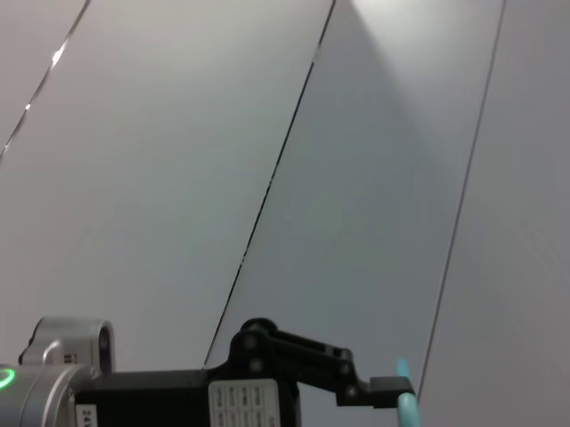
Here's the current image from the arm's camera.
Find the depth of the surface at (225, 301).
Answer:
90.6 centimetres
From where the camera sits, does the surface at (199, 160) lie nearer than the surface at (545, 191)? Return a boolean.
Answer:
false
Tell me how far into the scene the surface at (282, 269) sits, measured from the camera.
Answer:
85.5 centimetres
Please give distance of the surface at (442, 97) from the surface at (227, 29).
Answer:
39.6 centimetres
Need depth of the surface at (290, 81) from the camera.
Answer:
102.9 centimetres
From the camera, how far is the surface at (227, 29)?
Answer:
94.3 centimetres
